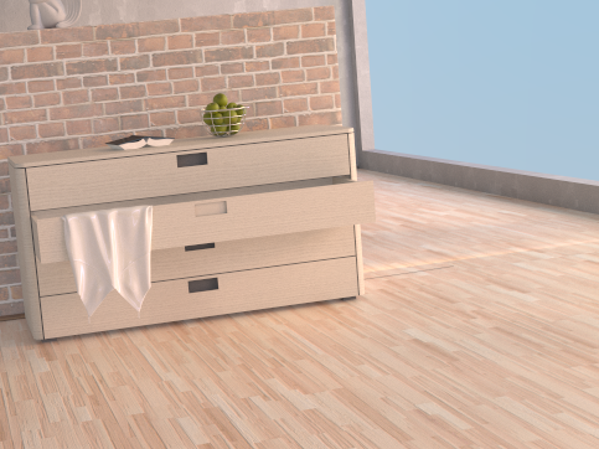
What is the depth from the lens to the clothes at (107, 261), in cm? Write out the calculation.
Edge pixels: (89, 211), (89, 317)
Actual span parallel to the image plane ≈ 33.7 cm
Span in pixels = 317 − 211 = 106 px
Focal length ≈ 1100 px
Distance from the camera = focal length × actual span / span in pixels = 1100 × 33.7 / 106 = 349.7 cm
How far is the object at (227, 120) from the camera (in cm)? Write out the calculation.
Edge pixels: (202, 118), (244, 118)
Actual span parallel to the image plane ≈ 15.2 cm
Span in pixels = 244 − 202 = 42 px
Distance from the camera = focal length × actual span / span in pixels = 1100 × 15.2 / 42 = 398.1 cm
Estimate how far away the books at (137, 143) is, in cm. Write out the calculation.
Edge pixels: (108, 144), (172, 138)
Actual span parallel to the image plane ≈ 22.5 cm
Span in pixels = √((172 − 108)² + (144 − 138)²) = 64 px
Distance from the camera = focal length × actual span / span in pixels = 1100 × 22.5 / 64 = 386.7 cm
